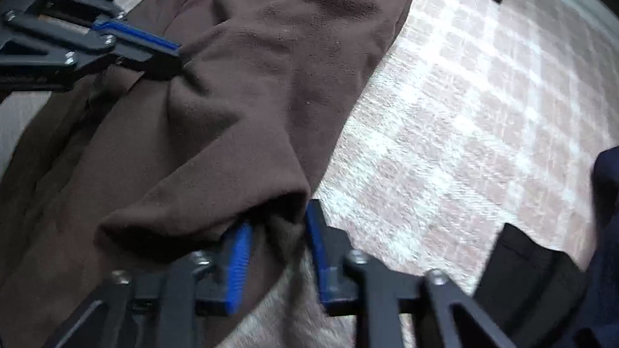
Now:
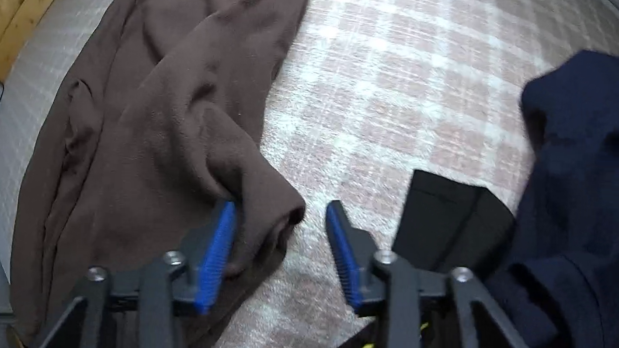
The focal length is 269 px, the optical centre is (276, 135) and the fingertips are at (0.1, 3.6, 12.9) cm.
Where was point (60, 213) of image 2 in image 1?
[59, 173]
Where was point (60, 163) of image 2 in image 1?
[75, 117]
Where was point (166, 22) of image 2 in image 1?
out of view
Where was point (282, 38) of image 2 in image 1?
[378, 33]
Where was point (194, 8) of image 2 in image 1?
out of view
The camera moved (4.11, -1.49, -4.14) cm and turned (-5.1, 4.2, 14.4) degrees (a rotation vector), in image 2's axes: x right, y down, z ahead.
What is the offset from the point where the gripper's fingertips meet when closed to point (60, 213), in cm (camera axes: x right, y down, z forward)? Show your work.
In image 1: (59, 173)
Lens distortion: too large to triangulate
Estimated depth ≈ 20.0 cm
Right of the camera ≈ -22.0 cm
Down from the camera ≈ 8.0 cm
From the fingertips = (right, down, depth) - fingertips = (-22.0, 8.0, 20.0) - (0.1, 3.6, 12.9) = (-22.1, 4.4, 7.1) cm
If I closed now, would that point be between the fingertips? no
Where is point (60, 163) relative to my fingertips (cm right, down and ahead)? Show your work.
In image 1: (75, 117)
Lens distortion: too large to triangulate
Estimated depth ≈ 21.5 cm
Right of the camera ≈ -22.9 cm
Down from the camera ≈ 3.0 cm
From the fingertips = (right, down, depth) - fingertips = (-22.9, 3.0, 21.5) - (0.1, 3.6, 12.9) = (-23.0, -0.6, 8.6) cm
If I closed now, would that point be between the fingertips? no
